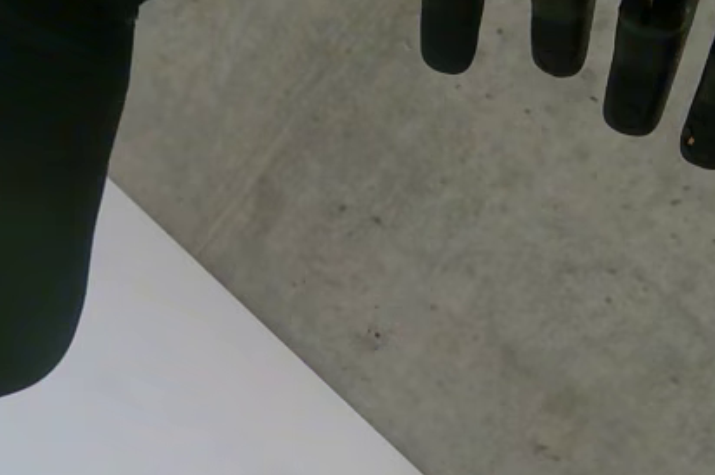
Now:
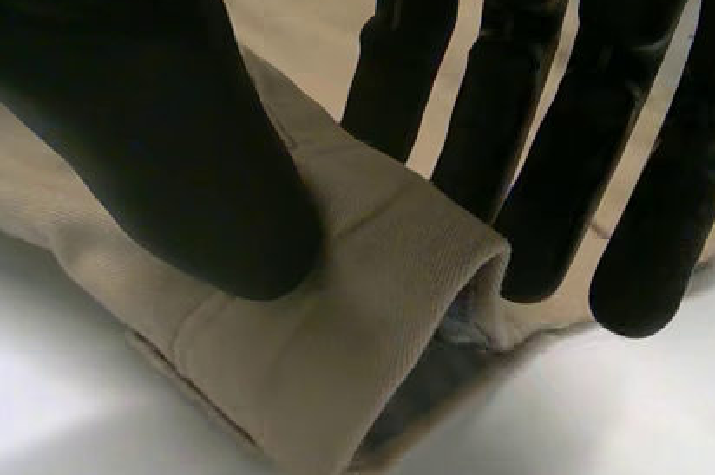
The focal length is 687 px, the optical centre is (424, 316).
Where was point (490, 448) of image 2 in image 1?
out of view
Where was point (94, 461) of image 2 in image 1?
out of view
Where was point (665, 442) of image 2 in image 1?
out of view
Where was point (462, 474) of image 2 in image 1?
out of view
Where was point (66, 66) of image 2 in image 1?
on the gripper
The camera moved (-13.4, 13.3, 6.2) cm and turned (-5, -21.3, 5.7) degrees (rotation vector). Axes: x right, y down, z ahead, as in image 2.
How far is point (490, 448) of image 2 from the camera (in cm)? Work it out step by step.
Match in image 1: out of view, so can't triangulate
Depth: about 18.2 cm
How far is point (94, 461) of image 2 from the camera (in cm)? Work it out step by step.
Match in image 1: out of view, so can't triangulate
Depth: about 13.1 cm
